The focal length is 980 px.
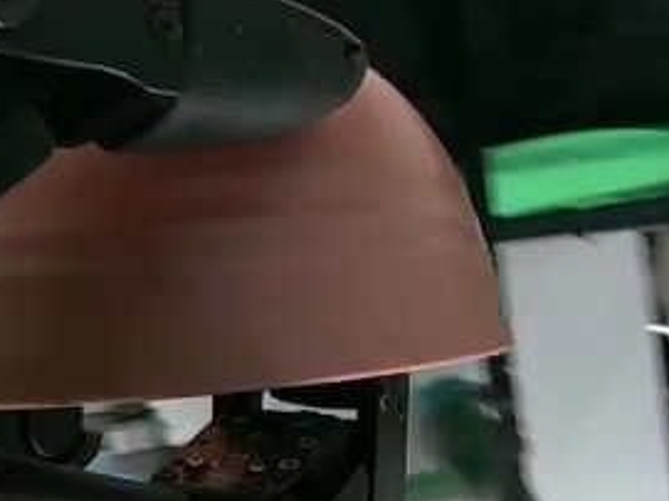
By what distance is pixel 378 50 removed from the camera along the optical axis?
859 millimetres

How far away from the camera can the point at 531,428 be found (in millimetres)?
1751

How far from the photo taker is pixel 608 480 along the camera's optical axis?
1779 mm

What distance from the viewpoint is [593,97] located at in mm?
792

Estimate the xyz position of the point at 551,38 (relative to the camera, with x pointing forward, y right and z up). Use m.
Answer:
(0.794, 0.171, 0.169)

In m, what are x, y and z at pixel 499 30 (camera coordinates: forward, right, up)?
(0.814, 0.134, 0.179)

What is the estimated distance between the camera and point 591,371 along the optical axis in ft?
5.777

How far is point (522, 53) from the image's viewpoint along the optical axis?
810 millimetres

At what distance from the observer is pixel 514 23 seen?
0.804 m

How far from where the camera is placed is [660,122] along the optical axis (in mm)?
772

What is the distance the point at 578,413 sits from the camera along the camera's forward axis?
5.785 feet
